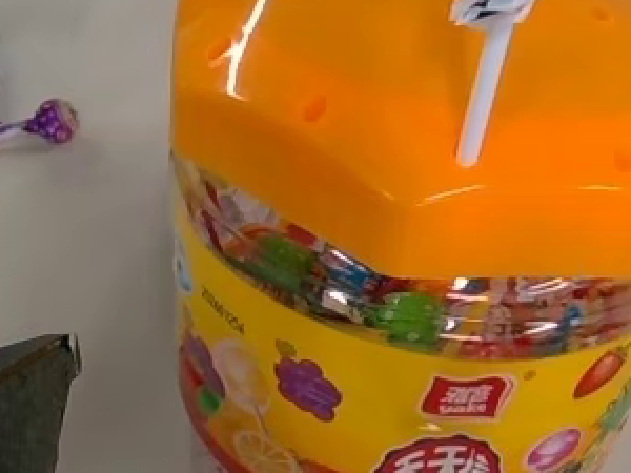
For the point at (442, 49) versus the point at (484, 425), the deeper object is the point at (484, 425).
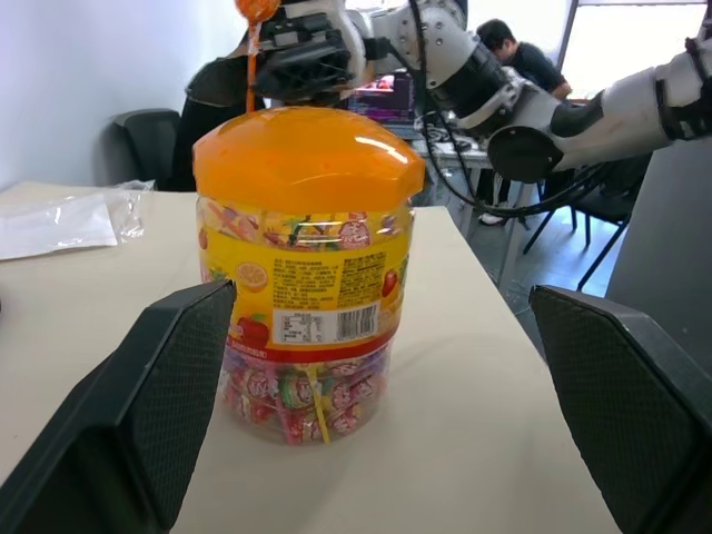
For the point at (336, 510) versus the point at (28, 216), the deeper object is the point at (28, 216).
